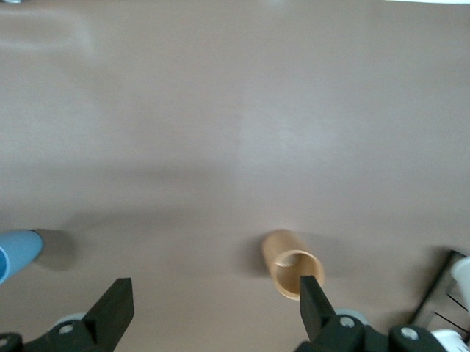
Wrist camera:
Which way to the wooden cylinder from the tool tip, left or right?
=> right
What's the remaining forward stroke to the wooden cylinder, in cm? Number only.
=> 26.9
